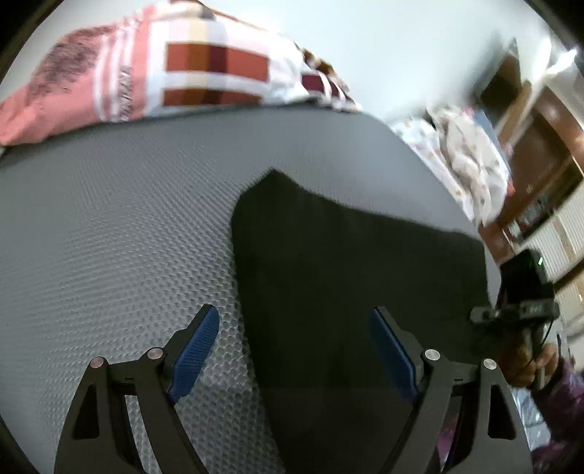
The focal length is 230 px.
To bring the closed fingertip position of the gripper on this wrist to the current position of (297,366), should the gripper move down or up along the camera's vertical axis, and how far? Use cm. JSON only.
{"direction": "down", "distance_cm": 4.8}

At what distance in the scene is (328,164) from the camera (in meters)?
0.305

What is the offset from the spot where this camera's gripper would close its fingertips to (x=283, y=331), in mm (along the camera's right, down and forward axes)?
(-6, 25, 19)

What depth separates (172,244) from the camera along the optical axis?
16.4 cm

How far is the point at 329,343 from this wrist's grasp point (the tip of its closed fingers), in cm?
5.0

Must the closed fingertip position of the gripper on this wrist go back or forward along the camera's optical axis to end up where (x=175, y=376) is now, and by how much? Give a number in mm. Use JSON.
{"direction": "back", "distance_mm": 72}

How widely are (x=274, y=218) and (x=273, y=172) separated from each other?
68 millimetres

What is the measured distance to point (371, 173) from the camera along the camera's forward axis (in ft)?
1.120

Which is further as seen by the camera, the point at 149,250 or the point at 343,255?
the point at 343,255

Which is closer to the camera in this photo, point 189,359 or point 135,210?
point 189,359

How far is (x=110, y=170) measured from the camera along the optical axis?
0.175m

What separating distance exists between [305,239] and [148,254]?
13.4 cm

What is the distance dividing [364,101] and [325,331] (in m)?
0.771

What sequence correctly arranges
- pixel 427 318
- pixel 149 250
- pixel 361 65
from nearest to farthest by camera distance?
pixel 149 250, pixel 427 318, pixel 361 65

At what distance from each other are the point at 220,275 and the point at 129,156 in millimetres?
186

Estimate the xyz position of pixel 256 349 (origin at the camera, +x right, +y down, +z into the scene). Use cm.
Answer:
(-2.5, 7.2, 14.3)

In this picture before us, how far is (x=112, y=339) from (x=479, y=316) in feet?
1.174

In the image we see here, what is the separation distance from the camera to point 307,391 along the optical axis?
0.424 feet

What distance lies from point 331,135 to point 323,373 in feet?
1.218

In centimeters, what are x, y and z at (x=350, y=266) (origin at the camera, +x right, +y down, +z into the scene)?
(5.2, 1.8, 19.5)

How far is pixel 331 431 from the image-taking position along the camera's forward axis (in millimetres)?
113

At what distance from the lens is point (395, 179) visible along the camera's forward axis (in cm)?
36.5

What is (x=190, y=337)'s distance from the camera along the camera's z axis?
0.079 meters

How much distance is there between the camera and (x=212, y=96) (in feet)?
0.861

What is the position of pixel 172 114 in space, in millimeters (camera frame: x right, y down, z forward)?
(-177, -194, 253)

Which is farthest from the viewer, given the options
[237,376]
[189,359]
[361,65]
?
[361,65]

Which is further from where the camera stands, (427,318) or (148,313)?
(427,318)
